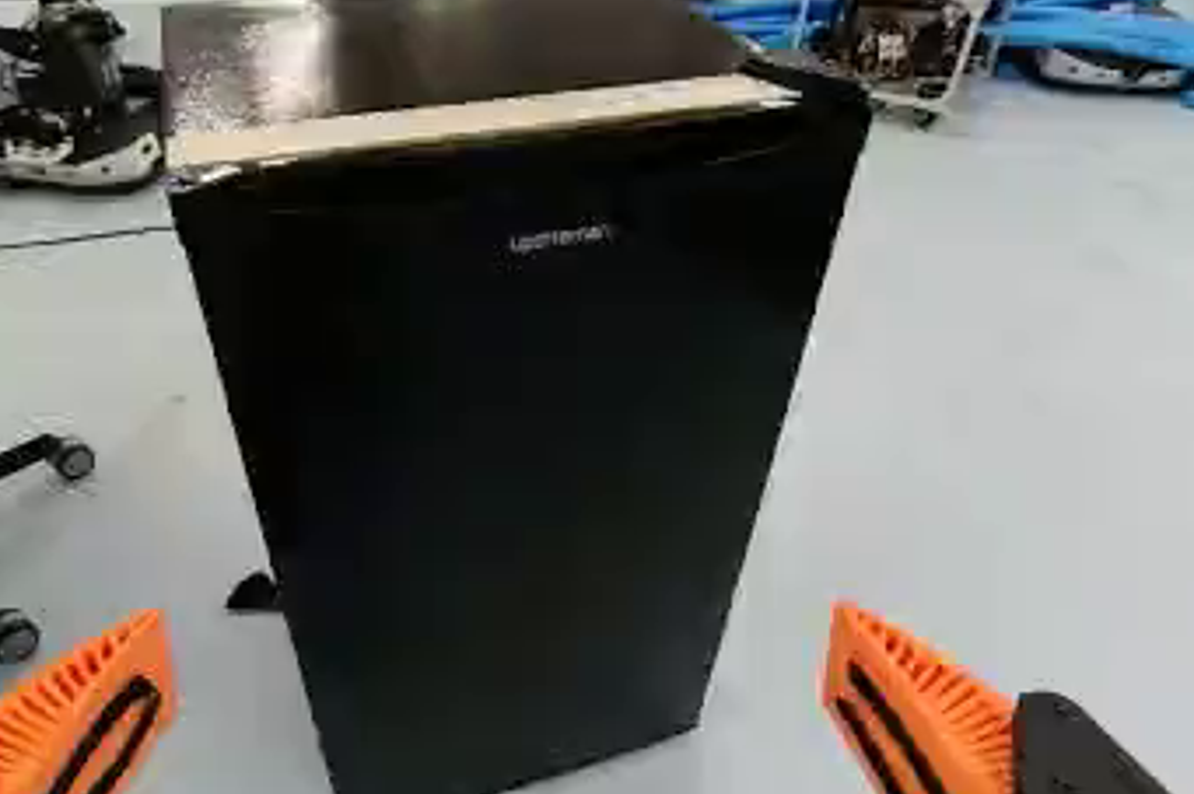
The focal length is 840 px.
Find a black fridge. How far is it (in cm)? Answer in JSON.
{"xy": [509, 236], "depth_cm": 53.5}
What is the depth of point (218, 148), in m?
0.50
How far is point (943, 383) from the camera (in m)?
1.66
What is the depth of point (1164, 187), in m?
2.37
